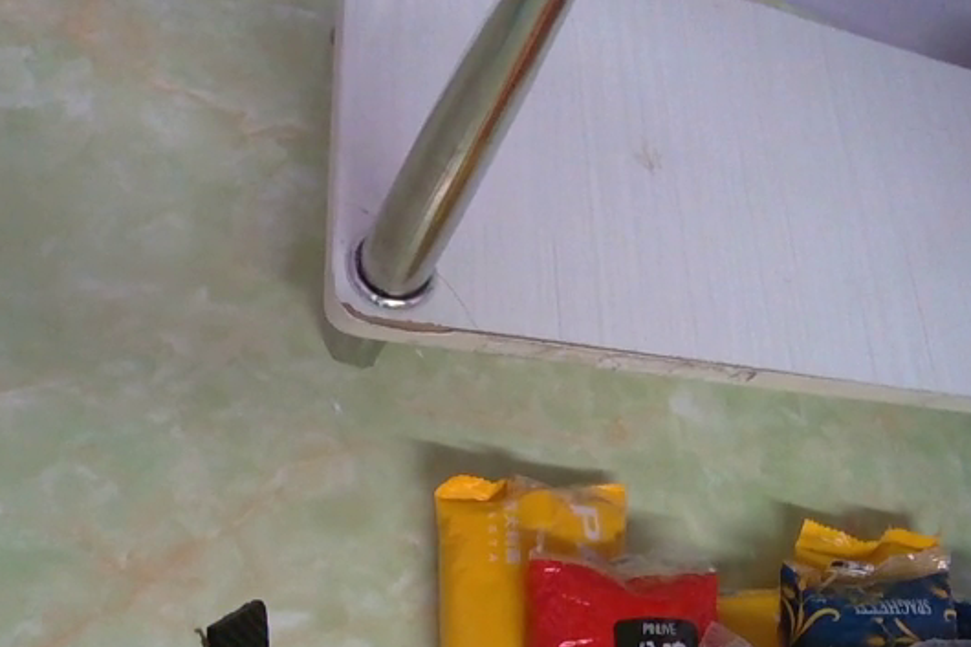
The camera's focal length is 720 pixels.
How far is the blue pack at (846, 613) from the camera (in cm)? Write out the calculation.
True size ≈ 7.4 cm
Opposite edges: (780, 616), (954, 609)
Size in the image = sqrt((954 - 780)^2 + (616 - 609)^2) = 174 px
Distance = focal length * true size / size in the image = 720 * 7.4 / 174 = 30.6 cm
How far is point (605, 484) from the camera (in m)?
0.320
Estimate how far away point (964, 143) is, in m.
0.369
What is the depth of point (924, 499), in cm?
37.8
